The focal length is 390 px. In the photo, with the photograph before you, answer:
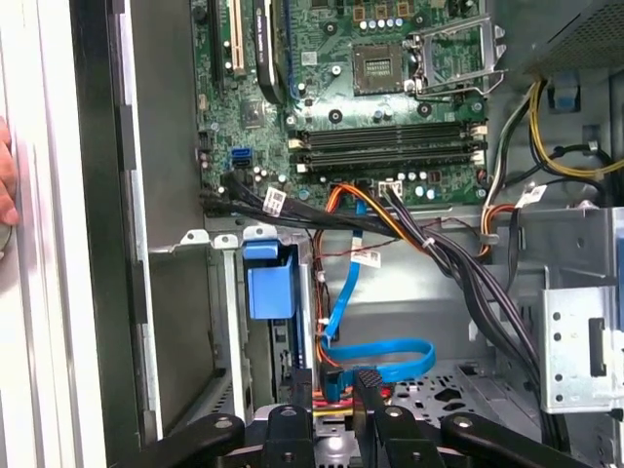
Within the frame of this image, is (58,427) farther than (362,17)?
Yes

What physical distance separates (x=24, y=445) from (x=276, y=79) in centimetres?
43.0

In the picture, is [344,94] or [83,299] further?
[83,299]

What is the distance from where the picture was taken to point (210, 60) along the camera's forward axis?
0.339 meters

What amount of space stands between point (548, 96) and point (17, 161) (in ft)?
1.636

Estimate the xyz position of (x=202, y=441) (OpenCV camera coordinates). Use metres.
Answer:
(-0.028, 0.052, 0.099)

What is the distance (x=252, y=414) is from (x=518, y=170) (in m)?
0.291

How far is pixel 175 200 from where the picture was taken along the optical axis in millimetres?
274

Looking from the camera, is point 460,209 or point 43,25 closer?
point 460,209

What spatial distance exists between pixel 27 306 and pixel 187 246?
28.7cm

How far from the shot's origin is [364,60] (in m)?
0.330

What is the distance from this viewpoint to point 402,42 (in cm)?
32.7

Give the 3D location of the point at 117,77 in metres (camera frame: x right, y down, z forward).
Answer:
(-0.095, -0.079, 0.189)

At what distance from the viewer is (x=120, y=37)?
190mm

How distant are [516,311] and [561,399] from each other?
6.3cm

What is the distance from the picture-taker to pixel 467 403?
28.9 cm

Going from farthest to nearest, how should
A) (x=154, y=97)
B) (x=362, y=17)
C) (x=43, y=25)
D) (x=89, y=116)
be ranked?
(x=43, y=25) > (x=362, y=17) > (x=154, y=97) > (x=89, y=116)

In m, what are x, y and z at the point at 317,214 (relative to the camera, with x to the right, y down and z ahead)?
(0.005, -0.016, 0.271)

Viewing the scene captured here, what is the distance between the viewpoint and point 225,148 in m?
0.342

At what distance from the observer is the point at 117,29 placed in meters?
0.189

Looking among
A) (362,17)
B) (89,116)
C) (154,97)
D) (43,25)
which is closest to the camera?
(89,116)

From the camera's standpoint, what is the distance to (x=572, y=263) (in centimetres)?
21.6

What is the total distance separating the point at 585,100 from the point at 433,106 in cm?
13.2
